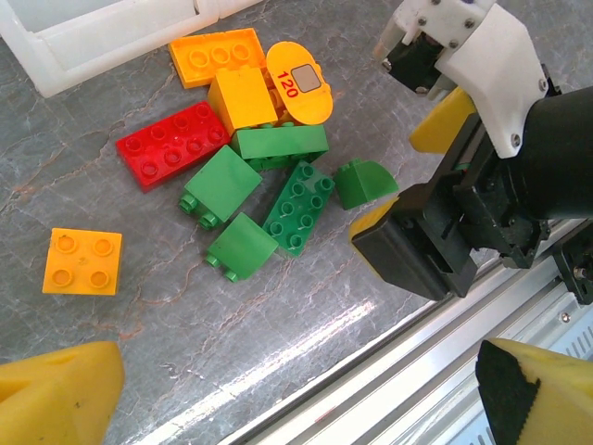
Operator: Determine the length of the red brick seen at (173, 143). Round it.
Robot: 6 centimeters.
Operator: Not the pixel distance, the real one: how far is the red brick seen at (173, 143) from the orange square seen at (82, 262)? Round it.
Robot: 9 centimeters.
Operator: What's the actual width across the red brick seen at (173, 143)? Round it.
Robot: 3 centimeters.
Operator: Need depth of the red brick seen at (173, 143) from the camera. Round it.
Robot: 23 centimeters.
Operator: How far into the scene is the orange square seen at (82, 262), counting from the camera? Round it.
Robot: 18 centimeters.
